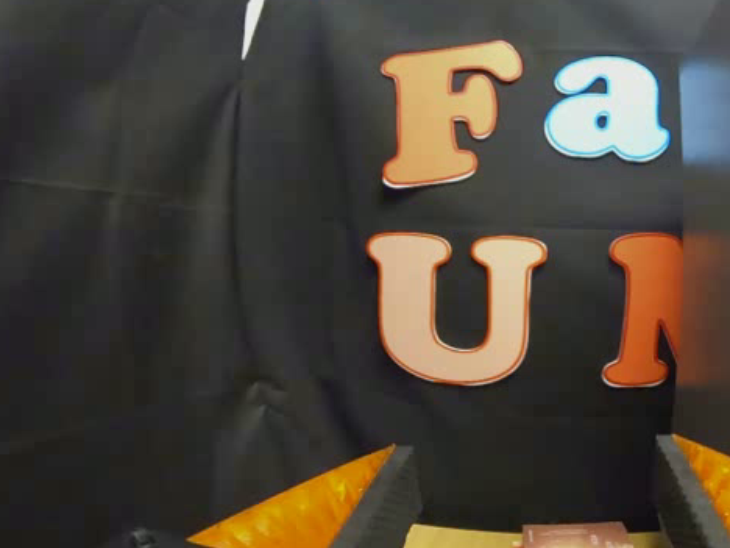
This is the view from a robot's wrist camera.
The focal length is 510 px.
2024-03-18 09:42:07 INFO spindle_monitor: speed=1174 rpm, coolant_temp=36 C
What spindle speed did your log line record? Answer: 1174 rpm
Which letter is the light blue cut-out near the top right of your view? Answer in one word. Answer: A
What's the distance from my viewpoint to the spot near [721, 233] (centimetres)? Answer: about 46.4 cm
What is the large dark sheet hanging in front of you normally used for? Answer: It is normally used as a backdrop or to cover what is behind it.
Which is the more faraway one, pixel [713, 427] or pixel [690, 96]? Answer: pixel [690, 96]
Give the 3D distance separating pixel [713, 427] and the spot near [721, 233]. (Unit: centimetres) Answer: about 26.9 cm
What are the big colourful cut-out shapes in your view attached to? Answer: They are attached to a black, wrinkled sheet hanging like a backdrop.
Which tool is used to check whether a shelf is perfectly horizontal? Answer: A spirit level
Pixel [386, 364] — depth (centimetres)? Answer: about 97.1 cm
